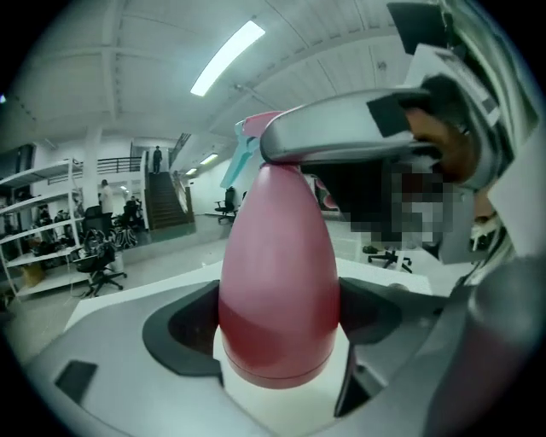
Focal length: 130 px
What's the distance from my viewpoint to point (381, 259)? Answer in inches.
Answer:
51.7
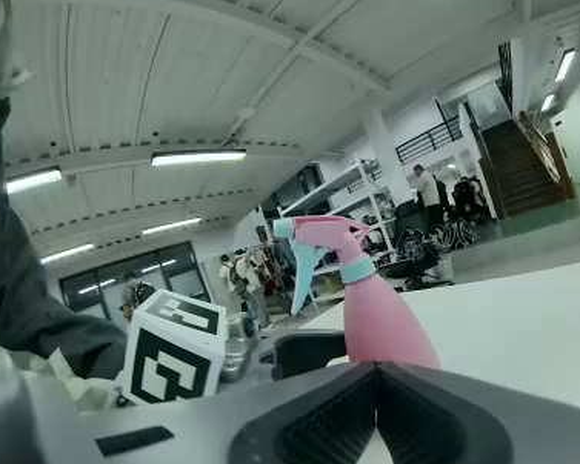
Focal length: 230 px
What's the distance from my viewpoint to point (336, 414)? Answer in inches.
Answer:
2.8
